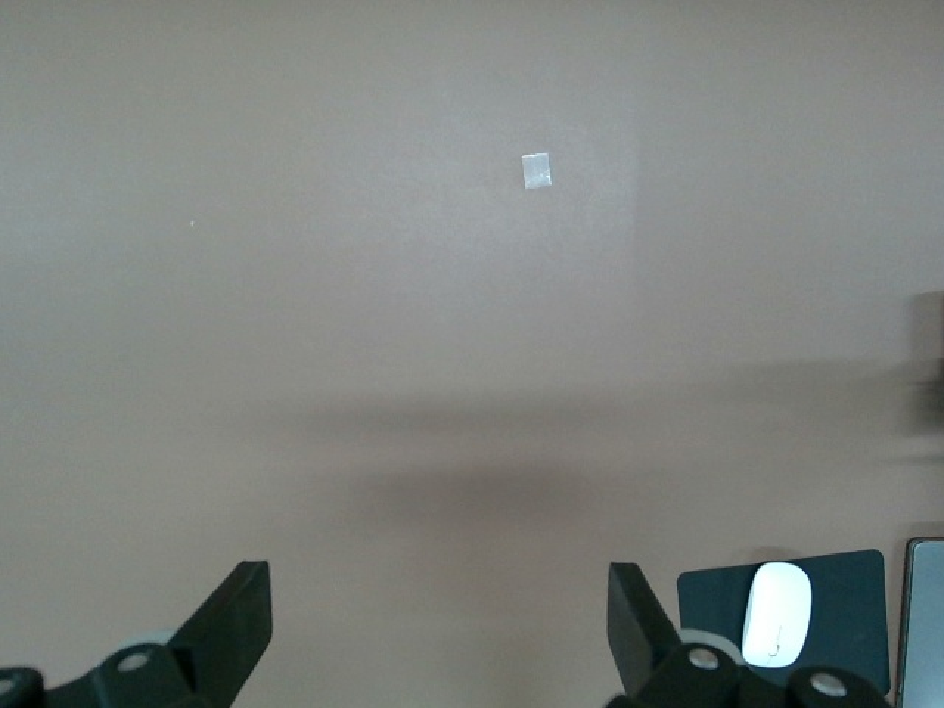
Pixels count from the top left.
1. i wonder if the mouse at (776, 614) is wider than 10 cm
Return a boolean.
false
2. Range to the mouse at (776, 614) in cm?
55.5 cm
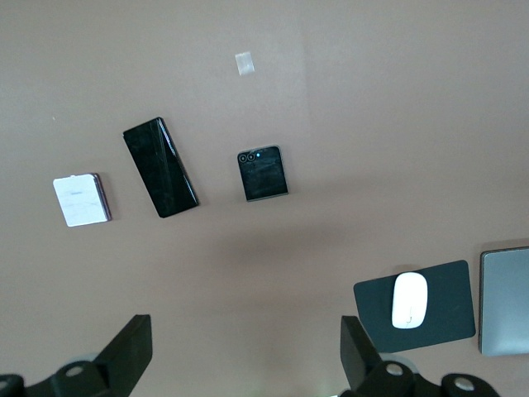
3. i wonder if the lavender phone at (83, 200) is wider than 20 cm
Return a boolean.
false
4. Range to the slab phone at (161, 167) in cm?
53.5 cm
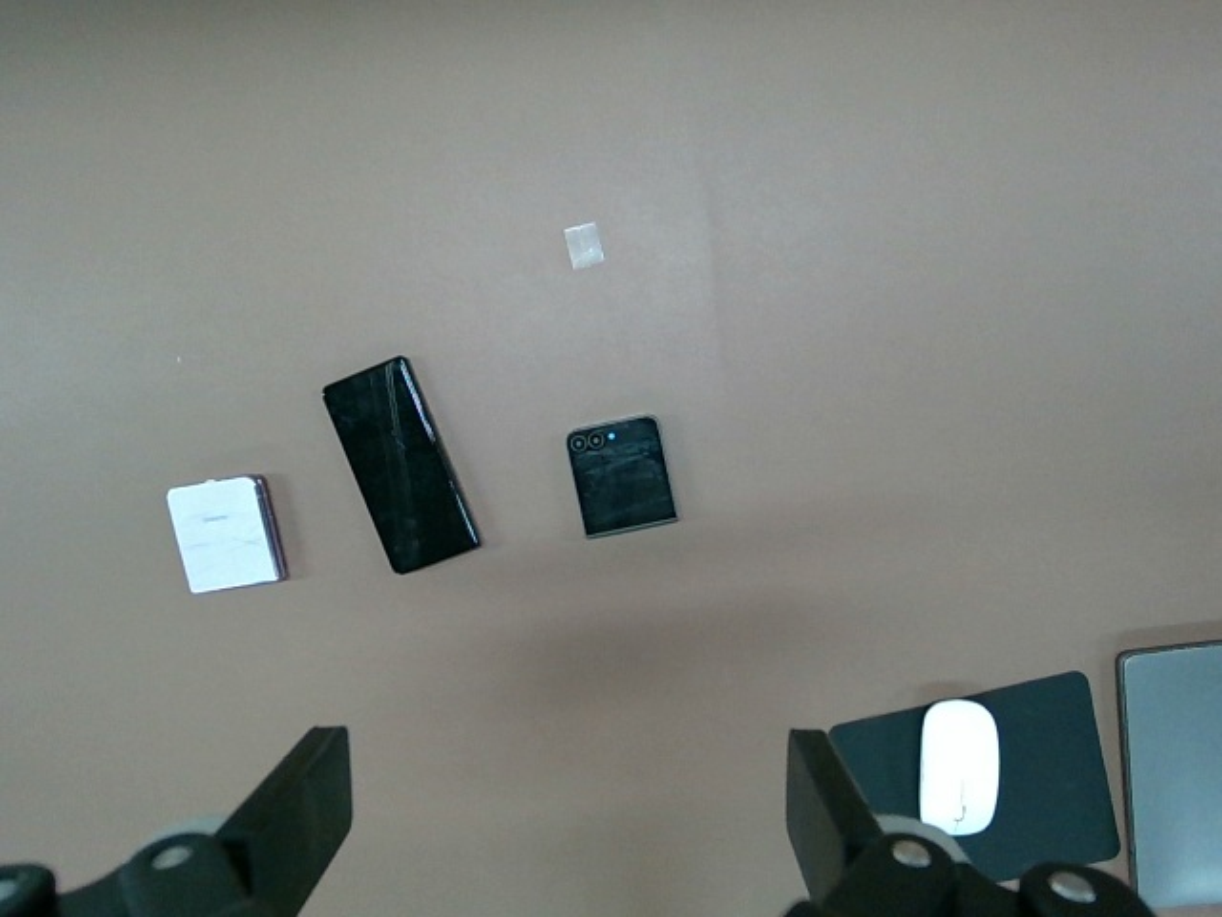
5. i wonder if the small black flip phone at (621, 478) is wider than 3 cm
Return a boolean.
true
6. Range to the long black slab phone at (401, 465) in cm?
57.2 cm
